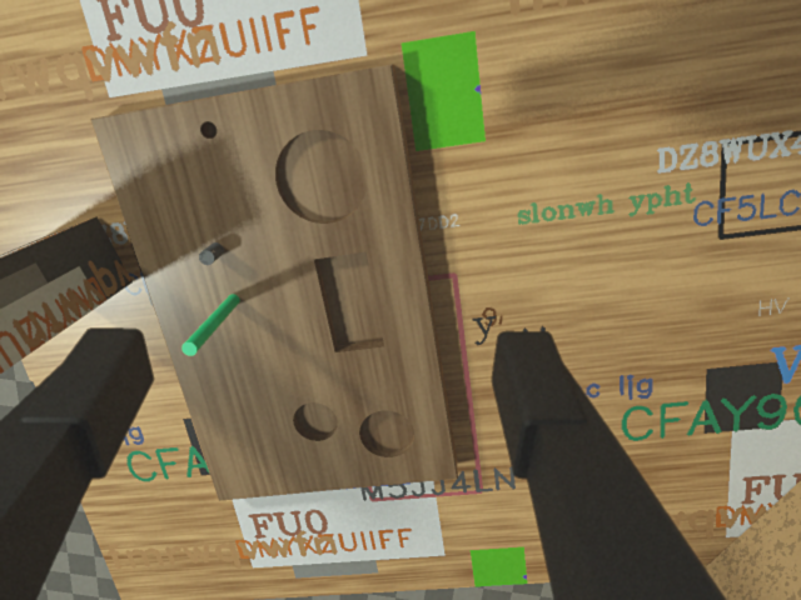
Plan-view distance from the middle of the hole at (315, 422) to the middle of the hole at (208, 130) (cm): 10.6
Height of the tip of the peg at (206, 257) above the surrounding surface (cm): 0.9
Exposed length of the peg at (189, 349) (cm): 3.8
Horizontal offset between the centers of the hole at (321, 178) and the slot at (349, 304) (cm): 4.2
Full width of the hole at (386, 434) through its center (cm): 2.0
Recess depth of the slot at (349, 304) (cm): 0.6
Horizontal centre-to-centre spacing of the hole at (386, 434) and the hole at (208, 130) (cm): 11.9
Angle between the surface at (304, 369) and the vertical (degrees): 90
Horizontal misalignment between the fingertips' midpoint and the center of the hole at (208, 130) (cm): 5.9
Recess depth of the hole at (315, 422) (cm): 0.5
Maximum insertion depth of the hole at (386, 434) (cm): 0.4
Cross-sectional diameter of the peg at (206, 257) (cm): 0.5
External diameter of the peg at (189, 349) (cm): 0.4
